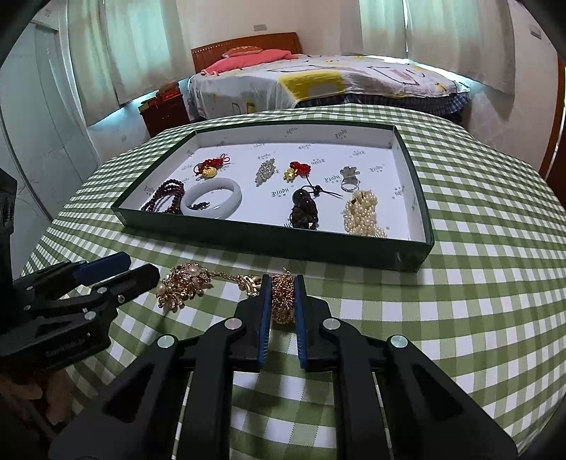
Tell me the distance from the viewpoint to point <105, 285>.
The depth of point <105, 285> is 9.8cm.

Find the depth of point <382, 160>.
In camera coordinates, point <382, 160> has a depth of 25.2cm.

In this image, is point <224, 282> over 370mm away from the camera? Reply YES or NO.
NO

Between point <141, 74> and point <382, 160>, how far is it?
Going straight from point <382, 160> to point <141, 74> covers 256.3cm.

